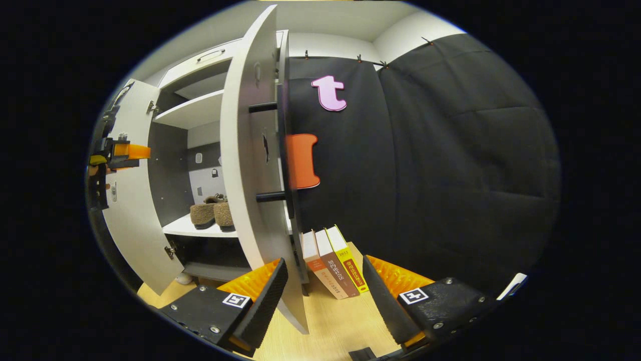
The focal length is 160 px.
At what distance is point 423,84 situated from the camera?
0.660m

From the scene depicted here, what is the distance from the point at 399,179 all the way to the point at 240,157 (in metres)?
1.030

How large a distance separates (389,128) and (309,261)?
0.978 metres

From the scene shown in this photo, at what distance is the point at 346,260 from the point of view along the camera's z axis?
1.407 feet

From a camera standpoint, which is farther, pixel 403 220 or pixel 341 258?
pixel 403 220

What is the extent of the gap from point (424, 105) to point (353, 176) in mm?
689

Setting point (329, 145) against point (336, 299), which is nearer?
point (336, 299)

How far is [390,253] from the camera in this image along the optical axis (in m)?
1.011

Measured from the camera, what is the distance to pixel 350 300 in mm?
429

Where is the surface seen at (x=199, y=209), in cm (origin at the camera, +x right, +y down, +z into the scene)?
(-38.1, 8.8, 38.7)

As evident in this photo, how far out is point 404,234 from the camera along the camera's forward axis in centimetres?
93.7

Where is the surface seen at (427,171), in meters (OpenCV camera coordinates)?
(0.620, -0.086, 0.788)

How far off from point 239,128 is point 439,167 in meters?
0.942

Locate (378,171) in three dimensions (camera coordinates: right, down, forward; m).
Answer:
(0.345, -0.086, 0.926)

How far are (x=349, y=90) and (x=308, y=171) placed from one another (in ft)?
2.209

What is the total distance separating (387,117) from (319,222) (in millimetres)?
887

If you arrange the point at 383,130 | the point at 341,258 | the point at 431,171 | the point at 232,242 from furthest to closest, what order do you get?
the point at 383,130 → the point at 431,171 → the point at 232,242 → the point at 341,258

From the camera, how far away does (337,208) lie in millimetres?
884

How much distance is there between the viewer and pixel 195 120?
0.481 meters

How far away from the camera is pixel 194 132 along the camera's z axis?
56.6cm

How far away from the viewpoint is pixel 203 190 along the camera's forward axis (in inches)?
24.33

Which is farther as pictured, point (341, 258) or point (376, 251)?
point (376, 251)

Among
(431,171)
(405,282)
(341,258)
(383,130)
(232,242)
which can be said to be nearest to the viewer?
(405,282)
